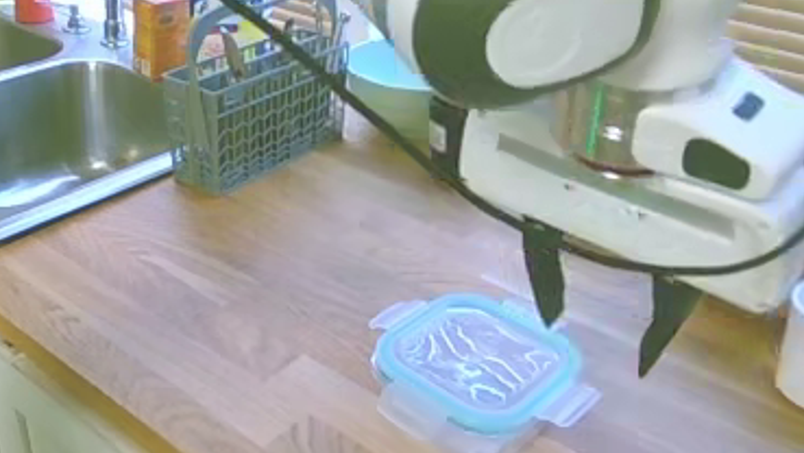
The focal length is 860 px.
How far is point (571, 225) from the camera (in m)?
0.508
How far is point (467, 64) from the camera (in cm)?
35.5
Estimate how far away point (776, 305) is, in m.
0.437
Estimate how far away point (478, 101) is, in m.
0.373
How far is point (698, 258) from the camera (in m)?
0.456
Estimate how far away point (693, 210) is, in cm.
44.6
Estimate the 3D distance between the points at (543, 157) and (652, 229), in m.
0.072
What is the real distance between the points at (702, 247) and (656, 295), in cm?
5.7
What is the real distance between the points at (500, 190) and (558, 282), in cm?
7.4
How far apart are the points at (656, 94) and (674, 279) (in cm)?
13.1
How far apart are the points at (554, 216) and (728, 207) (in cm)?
10.7
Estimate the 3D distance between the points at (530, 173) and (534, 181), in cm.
0.6
